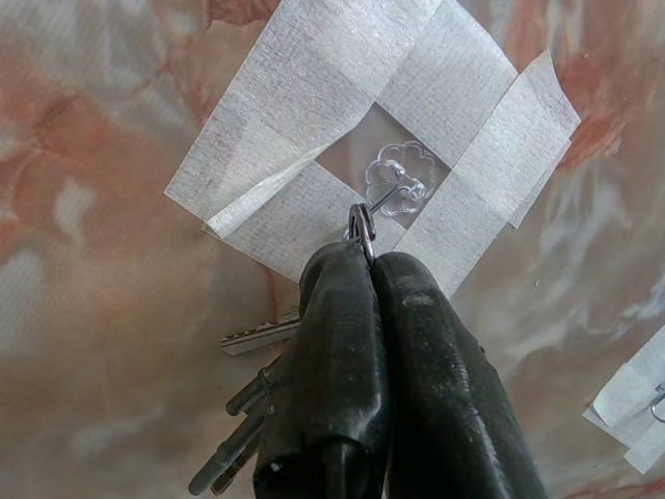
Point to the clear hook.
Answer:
[398,189]

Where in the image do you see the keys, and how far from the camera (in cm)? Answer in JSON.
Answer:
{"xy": [248, 339], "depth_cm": 13.7}

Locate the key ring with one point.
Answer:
(360, 224)

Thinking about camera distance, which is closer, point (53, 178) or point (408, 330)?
point (408, 330)

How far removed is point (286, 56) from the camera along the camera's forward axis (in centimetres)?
11.0

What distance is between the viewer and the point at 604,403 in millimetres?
219

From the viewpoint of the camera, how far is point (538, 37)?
12.9cm

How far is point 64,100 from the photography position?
3.88 inches

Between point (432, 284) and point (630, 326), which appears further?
point (630, 326)

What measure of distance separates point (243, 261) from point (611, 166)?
5.49 inches

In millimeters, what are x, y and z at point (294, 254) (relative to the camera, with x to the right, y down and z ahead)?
(-12, 3, 130)

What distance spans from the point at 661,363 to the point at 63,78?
28.5cm

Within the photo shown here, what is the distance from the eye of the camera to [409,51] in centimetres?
11.9

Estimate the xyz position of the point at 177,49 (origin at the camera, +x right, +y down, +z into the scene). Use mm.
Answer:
(-38, -48, 102)

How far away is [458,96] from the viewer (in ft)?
0.417

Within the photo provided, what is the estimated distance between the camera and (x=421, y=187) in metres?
0.134

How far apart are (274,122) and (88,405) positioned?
0.333 feet

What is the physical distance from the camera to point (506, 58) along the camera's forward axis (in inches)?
5.04
